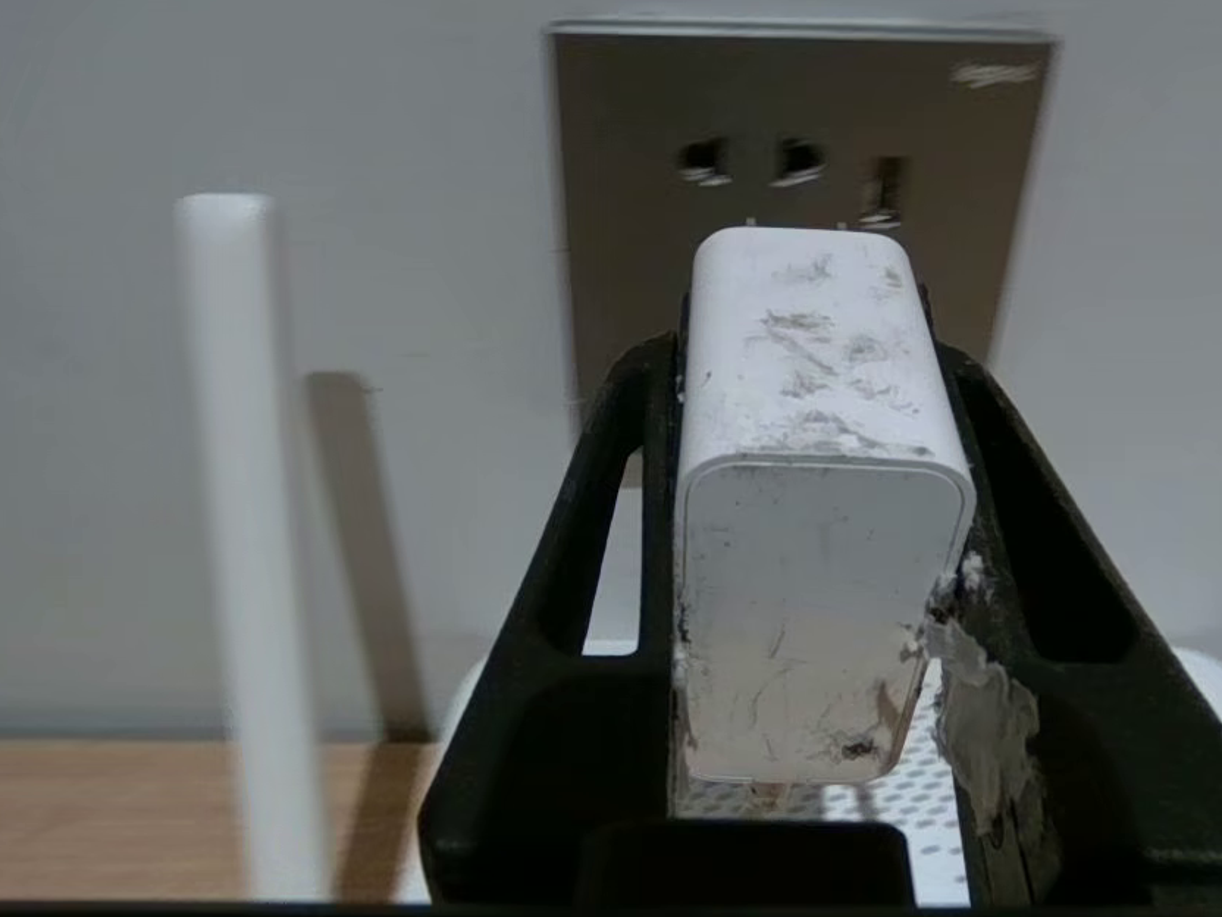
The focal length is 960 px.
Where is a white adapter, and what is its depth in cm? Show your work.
Location: (826, 484)
Edges: (676, 500), (970, 515)
Apparent span = √((970 − 676)² + (515 − 500)²) = 294 px
Real span ≈ 2.7 cm
Depth = focal length × real span / apparent span = 960 × 2.7 / 294 = 8.8 cm
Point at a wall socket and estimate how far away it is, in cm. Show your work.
Location: (767, 124)
Edges: (564, 213), (1024, 180)
Apparent span = √((1024 − 564)² + (213 − 180)²) = 461 px
Real span ≈ 8.1 cm
Depth = focal length × real span / apparent span = 960 × 8.1 / 461 = 16.9 cm
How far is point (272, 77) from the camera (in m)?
0.164
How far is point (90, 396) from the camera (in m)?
0.200
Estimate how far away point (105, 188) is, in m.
0.175
